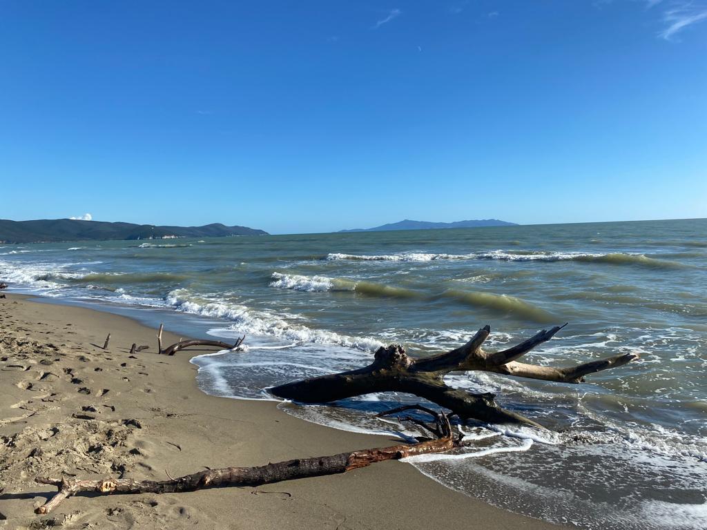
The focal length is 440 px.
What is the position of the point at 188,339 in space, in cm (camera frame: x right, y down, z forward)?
(-360, 162, 955)

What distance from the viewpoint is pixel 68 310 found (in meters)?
13.1

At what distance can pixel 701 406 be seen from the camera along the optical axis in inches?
207

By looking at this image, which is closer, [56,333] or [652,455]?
[652,455]

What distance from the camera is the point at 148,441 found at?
151 inches

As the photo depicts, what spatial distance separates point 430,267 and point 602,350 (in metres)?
17.7

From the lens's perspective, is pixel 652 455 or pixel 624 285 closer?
pixel 652 455

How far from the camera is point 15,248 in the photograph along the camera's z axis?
73.1m

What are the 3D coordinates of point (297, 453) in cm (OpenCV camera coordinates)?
(-53, 176, 408)

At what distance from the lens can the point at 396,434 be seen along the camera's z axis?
4.58 metres

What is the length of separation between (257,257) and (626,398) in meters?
35.3

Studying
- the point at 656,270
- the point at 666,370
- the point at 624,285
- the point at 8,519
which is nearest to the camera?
the point at 8,519

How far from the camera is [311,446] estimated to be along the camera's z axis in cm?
425

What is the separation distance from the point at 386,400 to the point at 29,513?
3843mm

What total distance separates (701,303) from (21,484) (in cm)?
1387

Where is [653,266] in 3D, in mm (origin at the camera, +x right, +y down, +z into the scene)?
(14189, 49, 20672)

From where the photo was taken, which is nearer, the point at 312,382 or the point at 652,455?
the point at 652,455

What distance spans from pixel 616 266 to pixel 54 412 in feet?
79.2

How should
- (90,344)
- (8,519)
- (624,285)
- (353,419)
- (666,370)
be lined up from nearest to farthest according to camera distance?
(8,519) < (353,419) < (666,370) < (90,344) < (624,285)

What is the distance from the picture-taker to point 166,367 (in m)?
6.96

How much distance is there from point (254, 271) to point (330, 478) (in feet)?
72.8

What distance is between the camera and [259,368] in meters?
7.12

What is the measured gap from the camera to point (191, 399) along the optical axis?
5.45 meters
